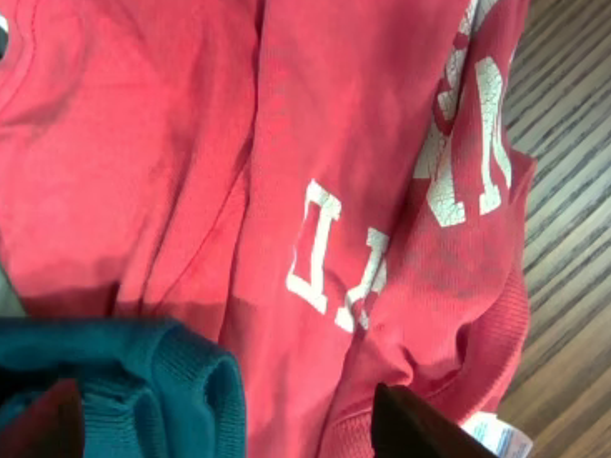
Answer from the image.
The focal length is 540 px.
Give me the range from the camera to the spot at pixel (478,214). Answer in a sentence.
Looking through the camera, the spot at pixel (478,214) is about 163 millimetres away.
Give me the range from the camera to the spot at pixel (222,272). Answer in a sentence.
Looking through the camera, the spot at pixel (222,272) is about 183 millimetres away.
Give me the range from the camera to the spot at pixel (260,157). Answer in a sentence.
Looking through the camera, the spot at pixel (260,157) is about 176 millimetres away.
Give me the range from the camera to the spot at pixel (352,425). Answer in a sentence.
Looking through the camera, the spot at pixel (352,425) is about 183 millimetres away.
